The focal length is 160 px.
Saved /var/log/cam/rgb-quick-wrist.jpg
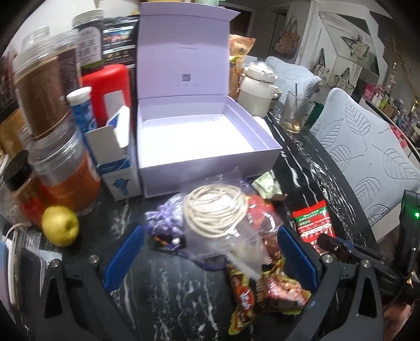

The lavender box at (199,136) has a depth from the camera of 324mm.
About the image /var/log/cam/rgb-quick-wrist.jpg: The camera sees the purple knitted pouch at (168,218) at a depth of 167mm.
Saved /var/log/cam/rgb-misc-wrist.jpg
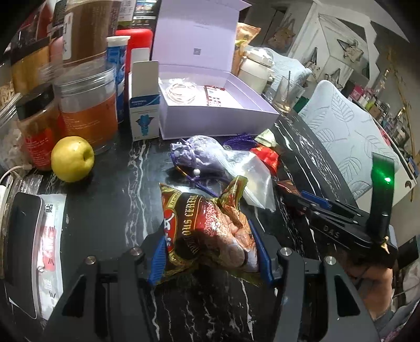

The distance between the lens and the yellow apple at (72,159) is 123mm.
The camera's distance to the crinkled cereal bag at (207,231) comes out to 86mm.
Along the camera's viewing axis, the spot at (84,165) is 137mm out.
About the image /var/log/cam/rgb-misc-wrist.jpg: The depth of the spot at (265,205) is 189mm.
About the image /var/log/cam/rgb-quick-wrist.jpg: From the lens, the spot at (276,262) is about 141mm away.
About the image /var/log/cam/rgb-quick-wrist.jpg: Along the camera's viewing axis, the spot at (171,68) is 292mm out.
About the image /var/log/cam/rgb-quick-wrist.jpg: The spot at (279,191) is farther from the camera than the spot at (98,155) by 87mm.
